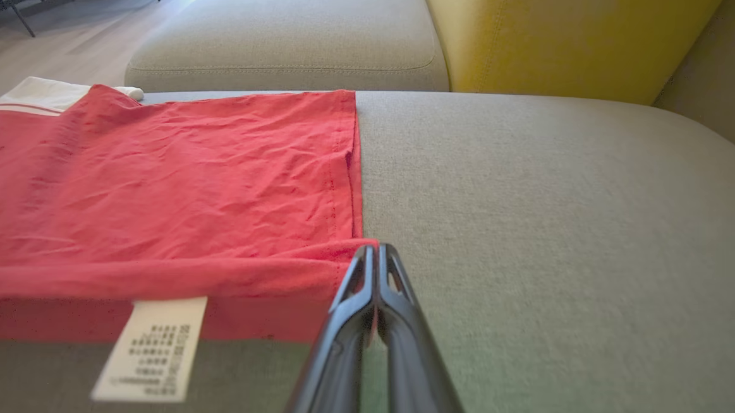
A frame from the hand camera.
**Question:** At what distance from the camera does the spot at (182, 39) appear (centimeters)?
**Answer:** About 51.2 centimeters.

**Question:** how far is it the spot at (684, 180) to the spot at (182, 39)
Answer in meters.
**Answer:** About 0.684 meters.

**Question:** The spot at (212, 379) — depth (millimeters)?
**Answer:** About 157 millimeters.

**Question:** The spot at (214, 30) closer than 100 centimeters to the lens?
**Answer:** Yes.

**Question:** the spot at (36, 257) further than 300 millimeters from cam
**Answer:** No.

